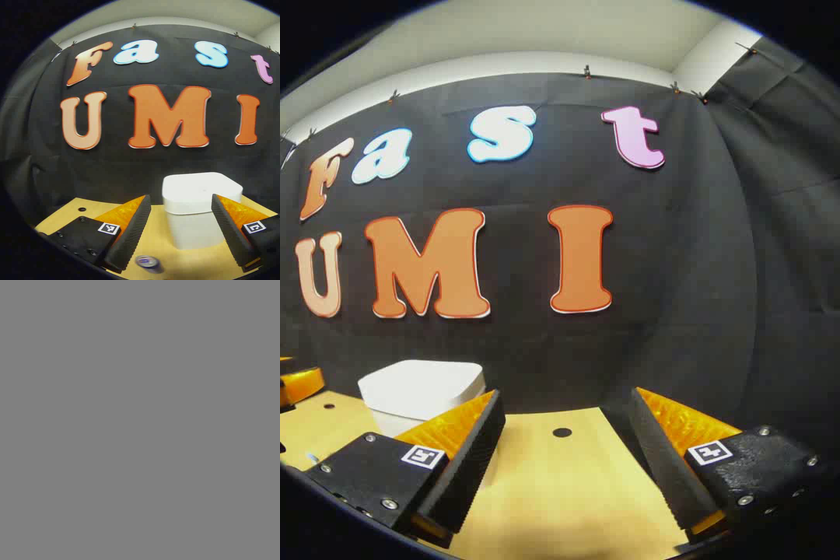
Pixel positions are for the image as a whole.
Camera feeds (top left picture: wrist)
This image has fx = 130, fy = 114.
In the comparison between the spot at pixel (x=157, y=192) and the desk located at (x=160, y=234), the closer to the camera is the desk located at (x=160, y=234).
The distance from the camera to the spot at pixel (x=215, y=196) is 11.3 centimetres.
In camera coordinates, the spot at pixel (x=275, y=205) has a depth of 30.3 centimetres.
